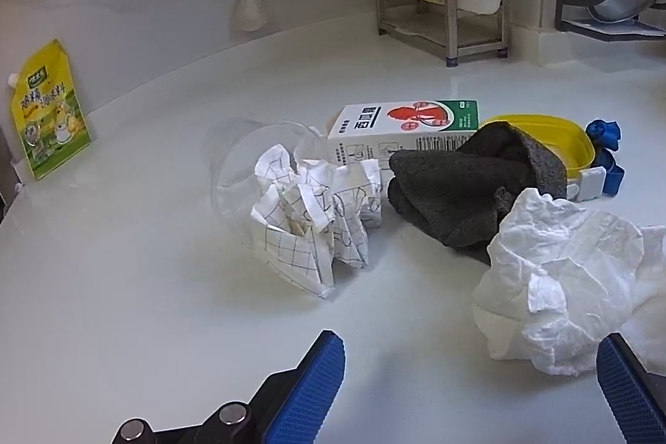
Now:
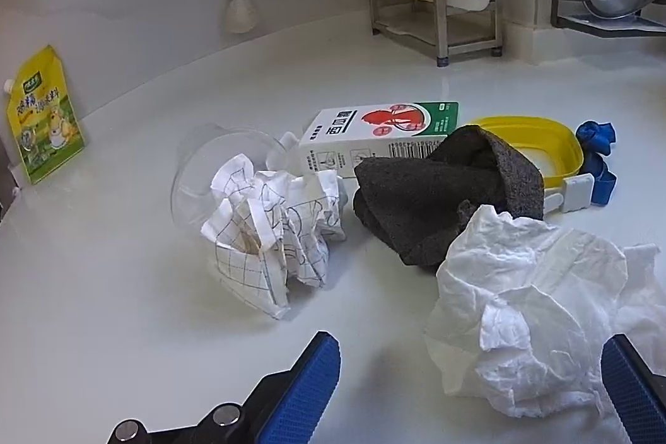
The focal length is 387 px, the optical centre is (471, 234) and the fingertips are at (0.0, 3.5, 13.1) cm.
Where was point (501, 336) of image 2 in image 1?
[545, 300]
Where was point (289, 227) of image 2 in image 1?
[338, 211]
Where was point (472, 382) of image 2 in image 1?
[517, 344]
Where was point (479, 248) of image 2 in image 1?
[526, 224]
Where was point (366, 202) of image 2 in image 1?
[403, 190]
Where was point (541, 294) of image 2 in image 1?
[575, 265]
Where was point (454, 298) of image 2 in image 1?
[504, 268]
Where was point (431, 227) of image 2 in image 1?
[467, 212]
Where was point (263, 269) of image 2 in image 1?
[312, 250]
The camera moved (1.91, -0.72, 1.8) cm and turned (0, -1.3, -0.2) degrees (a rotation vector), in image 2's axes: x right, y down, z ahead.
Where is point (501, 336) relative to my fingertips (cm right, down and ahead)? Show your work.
Same point in image 1: (545, 300)
Lens distortion: small
Without the rotation = (545, 300) rotated by (0, 1.3, 0.2) degrees = (554, 301)
Shift in x = 554 − 501 = 53 px
Pixels from centre = 554 − 471 = 83 px
Depth = (focal length × move right − pixels from centre × move ahead) ÷ shift = (387 × 1.91 − 83 × 1.8) ÷ 53 = (739.17 − 149.4) ÷ 53 = 589.77 ÷ 53 = 11.1 cm
Right of the camera = (x − centre x) × depth ÷ focal length = (501 − 471) × 11.1 ÷ 387 = 0.9 cm
Down from the camera = (y − centre y) × depth ÷ focal length = (336 − 234) × 11.1 ÷ 387 = 2.9 cm
From the fingertips = (right, down, depth) − fingertips = (0.9, 2.9, 11.1) − (0.0, 3.5, 13.1) = (0.9, -0.6, -2.0) cm
Between the fingers? yes
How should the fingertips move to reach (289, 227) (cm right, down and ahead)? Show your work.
Same point in image 1: (338, 211)
Lens distortion: too large to triangulate
Depth by eye ≈ 14.5 cm
Right of the camera ≈ -7.4 cm
Down from the camera ≈ -0.3 cm
From the fingertips = (right, down, depth) − fingertips = (-7.4, -0.3, 14.5) − (0.0, 3.5, 13.1) = (-7.4, -3.8, 1.4) cm
Between the fingers? no
